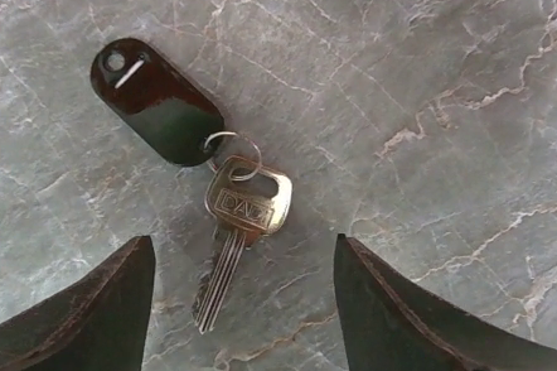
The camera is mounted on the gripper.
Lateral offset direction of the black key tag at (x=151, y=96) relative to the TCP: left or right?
For the black key tag at (x=151, y=96), it's left.
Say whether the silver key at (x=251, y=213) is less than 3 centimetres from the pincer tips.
yep
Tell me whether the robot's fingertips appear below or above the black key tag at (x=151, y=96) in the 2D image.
In the 2D image, the robot's fingertips are below the black key tag at (x=151, y=96).
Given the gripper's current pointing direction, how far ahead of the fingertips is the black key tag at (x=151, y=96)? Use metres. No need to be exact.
0.04 metres.
